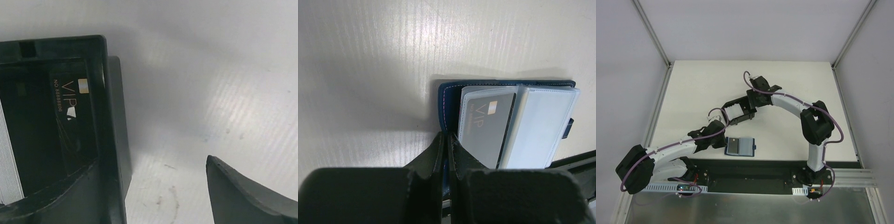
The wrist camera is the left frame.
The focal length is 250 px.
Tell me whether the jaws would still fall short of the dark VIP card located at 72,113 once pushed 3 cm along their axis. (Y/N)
N
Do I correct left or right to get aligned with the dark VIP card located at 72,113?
Confirmed: left.
